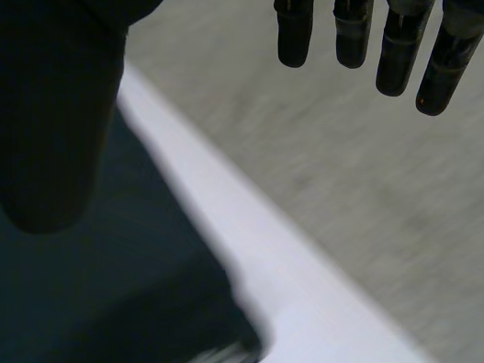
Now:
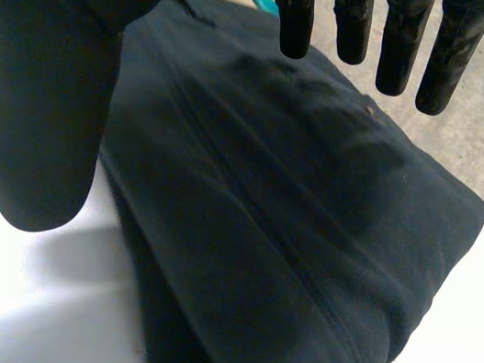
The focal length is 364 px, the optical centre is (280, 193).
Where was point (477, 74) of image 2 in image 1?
[267, 75]
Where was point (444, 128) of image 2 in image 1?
[242, 123]
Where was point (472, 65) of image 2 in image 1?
[263, 65]
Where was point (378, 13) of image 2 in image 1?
[184, 1]
